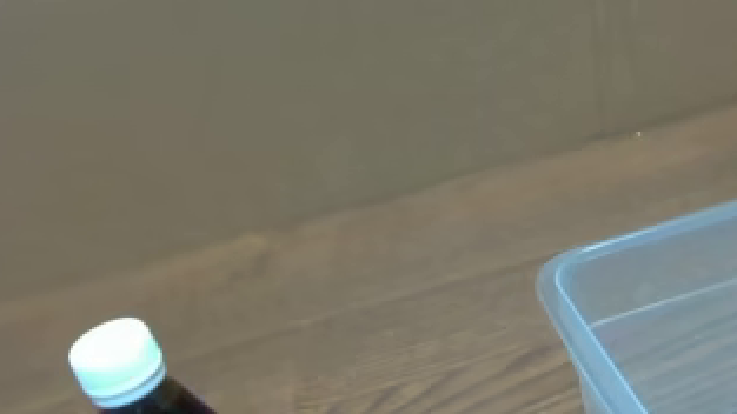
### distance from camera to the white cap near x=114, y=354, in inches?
10.9

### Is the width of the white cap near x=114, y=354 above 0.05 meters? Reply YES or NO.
NO

